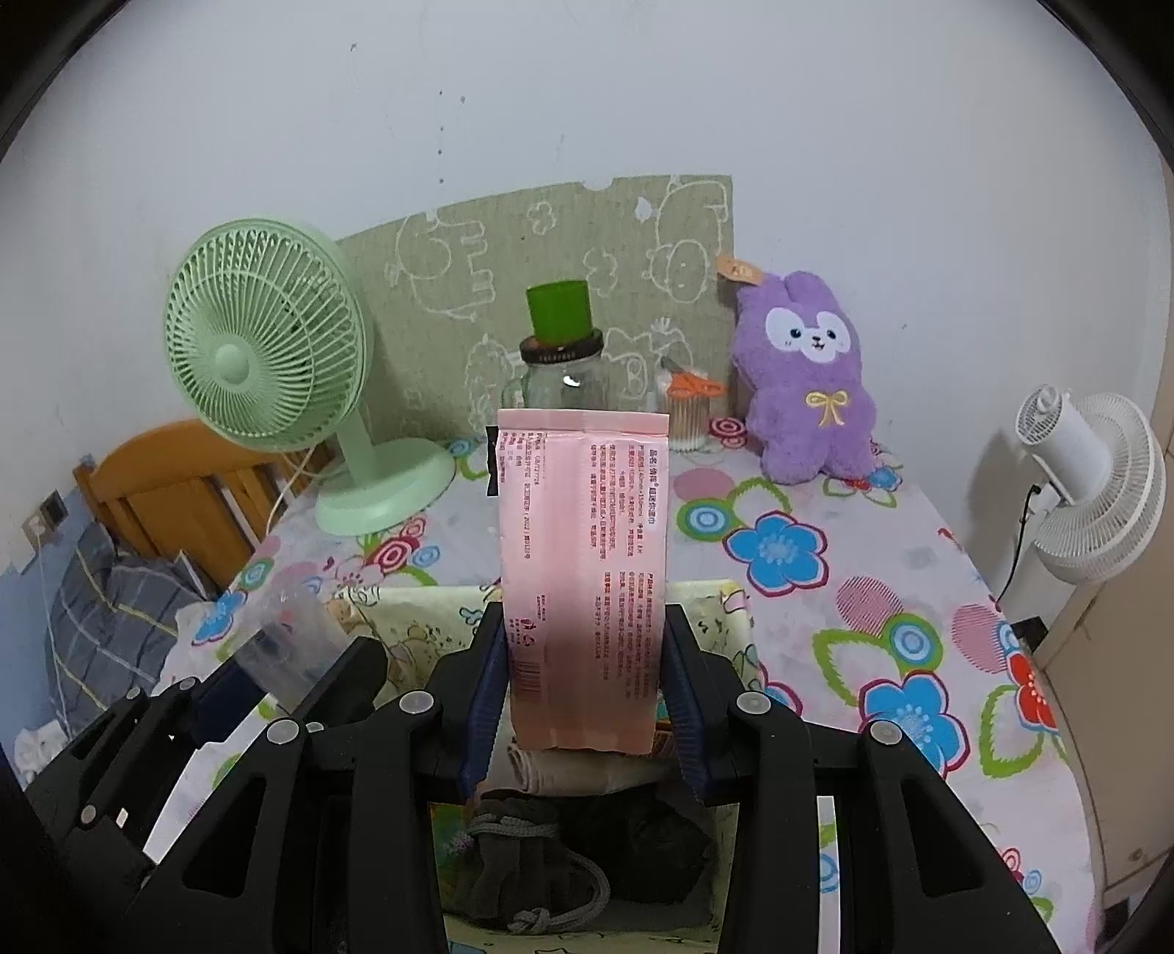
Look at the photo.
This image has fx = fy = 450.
Were the wrist camera rolled upside down about its lens axis, would the pink pack show up to the right or left of the purple plush toy? -> Right.
Moving straight at a fixed speed, which of the pink pack or the purple plush toy would take the camera fewer seconds to touch? -> The pink pack.
If a point cloud filter discards everything beyond a cutoff distance, which of the pink pack or the purple plush toy could survive while the other is cut? -> The pink pack.
In the sentence 'the purple plush toy is ___ than the pink pack', which word makes the sentence false, smaller or bigger? -> Smaller.
If you read the photo like a line of English text, does the purple plush toy come after or before the middle? -> After.
